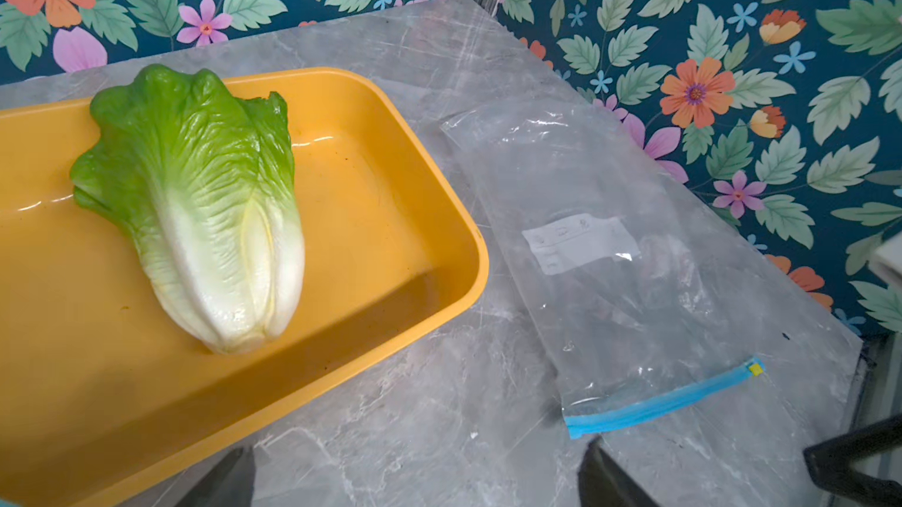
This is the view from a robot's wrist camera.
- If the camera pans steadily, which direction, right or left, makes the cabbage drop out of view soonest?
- right
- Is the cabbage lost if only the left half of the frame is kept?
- no
